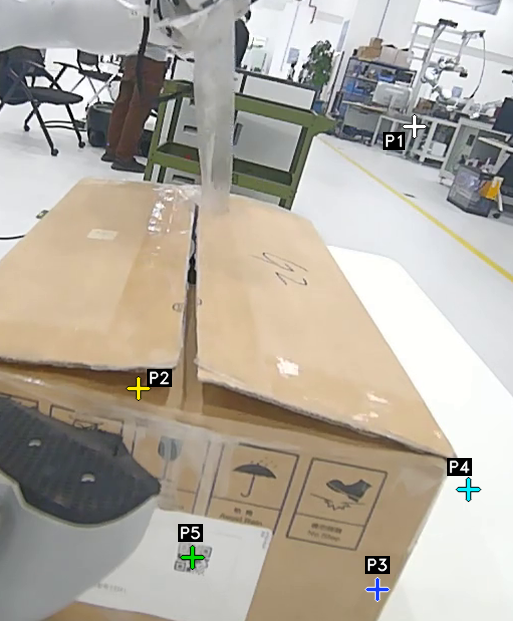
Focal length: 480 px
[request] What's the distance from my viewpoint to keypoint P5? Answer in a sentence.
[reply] From the lens, keypoint P5 is about 24.4 cm away.
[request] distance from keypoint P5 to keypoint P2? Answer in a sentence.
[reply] distance from keypoint P5 to keypoint P2 is roughly 8.9 cm
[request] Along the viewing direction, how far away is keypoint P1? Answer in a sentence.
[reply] In camera coordinates, keypoint P1 has a depth of 563.9 cm.
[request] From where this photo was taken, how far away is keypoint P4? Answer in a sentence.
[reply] The depth at keypoint P4 is 47.3 cm.
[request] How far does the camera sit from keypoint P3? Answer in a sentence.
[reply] From the viewpoint of this photo, keypoint P3 is 26.2 cm away.
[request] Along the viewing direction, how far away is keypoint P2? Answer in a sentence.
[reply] Keypoint P2 has a depth from the camera of 21.2 cm.
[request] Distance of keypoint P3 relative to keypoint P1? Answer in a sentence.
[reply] distance from keypoint P1 to keypoint P3 is roughly 610.3 cm
